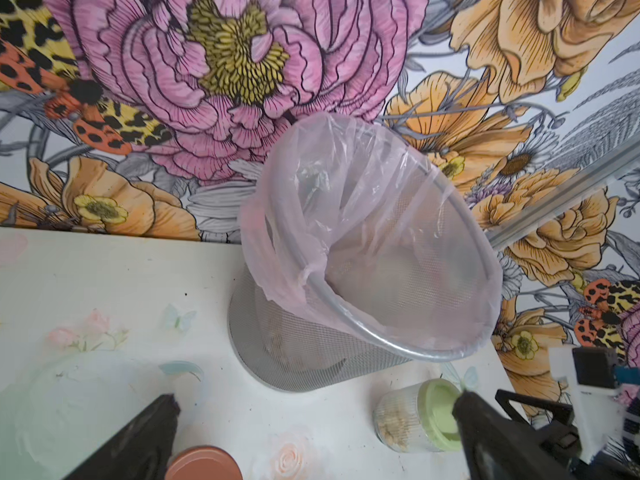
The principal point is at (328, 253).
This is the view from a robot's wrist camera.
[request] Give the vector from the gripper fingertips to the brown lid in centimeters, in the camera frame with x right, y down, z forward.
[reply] (-10.4, 14.0, 15.9)
